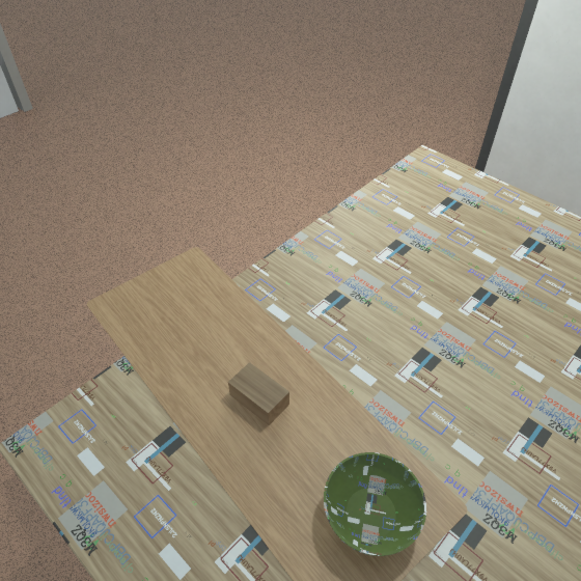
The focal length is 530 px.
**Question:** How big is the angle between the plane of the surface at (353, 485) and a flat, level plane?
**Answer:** 41 degrees

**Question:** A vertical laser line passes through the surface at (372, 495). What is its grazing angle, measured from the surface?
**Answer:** 90 degrees

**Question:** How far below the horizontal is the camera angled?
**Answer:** 47 degrees

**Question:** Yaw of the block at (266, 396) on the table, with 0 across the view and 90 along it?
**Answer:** 40 degrees

